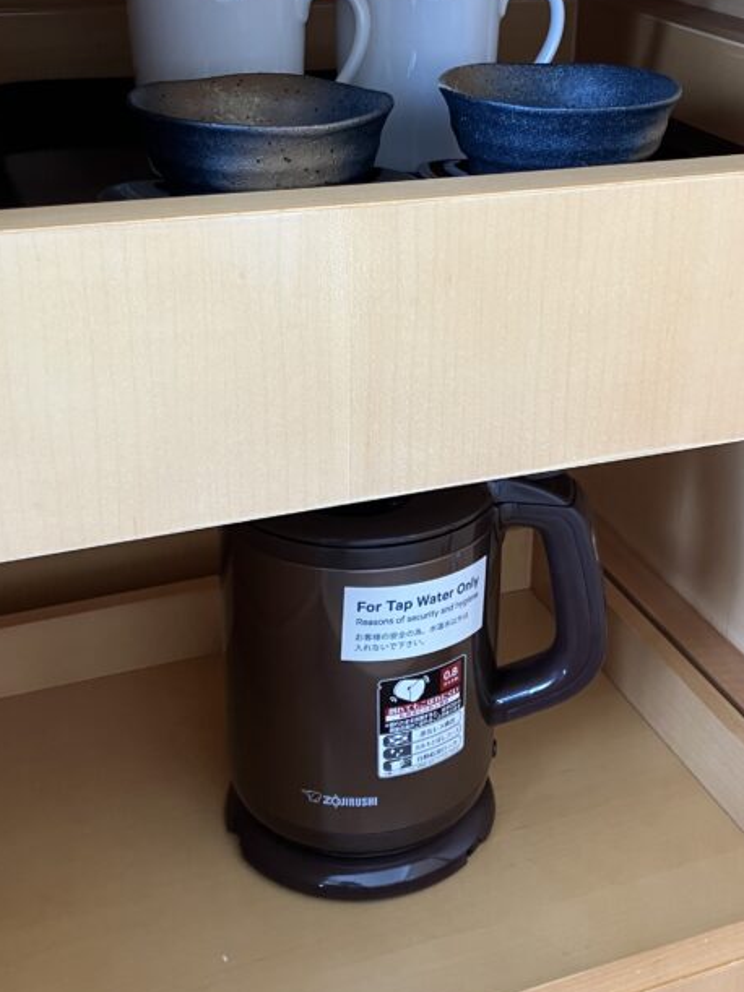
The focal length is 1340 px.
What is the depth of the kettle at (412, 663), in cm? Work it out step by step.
Edges: (415, 494), (415, 891)
Physical size ~ 20.4 cm
Apparent size = 891 - 494 = 397 px
Depth = focal length * physical size / apparent size = 1340 * 20.4 / 397 = 68.9 cm
